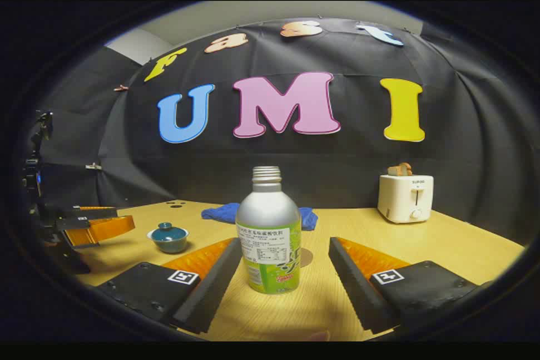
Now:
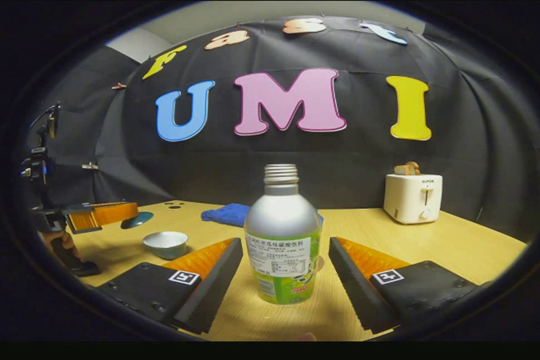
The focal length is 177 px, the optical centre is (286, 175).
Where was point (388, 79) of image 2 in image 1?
[382, 81]
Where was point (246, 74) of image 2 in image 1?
[245, 78]
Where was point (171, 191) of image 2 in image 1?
[172, 191]
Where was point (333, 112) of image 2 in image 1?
[328, 114]
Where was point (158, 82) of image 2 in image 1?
[159, 85]
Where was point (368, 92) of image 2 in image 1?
[363, 94]
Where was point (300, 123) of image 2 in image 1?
[296, 126]
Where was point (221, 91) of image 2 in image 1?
[220, 95]
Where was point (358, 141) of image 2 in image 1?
[353, 142]
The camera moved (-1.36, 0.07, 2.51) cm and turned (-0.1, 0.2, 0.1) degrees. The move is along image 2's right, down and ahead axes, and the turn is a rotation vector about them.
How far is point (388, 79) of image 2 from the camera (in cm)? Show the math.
In image 1: (382, 81)
Lens distortion: too large to triangulate
Estimated depth: about 45.1 cm
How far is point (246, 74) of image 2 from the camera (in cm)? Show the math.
In image 1: (245, 78)
Lens distortion: too large to triangulate
Estimated depth: about 52.4 cm
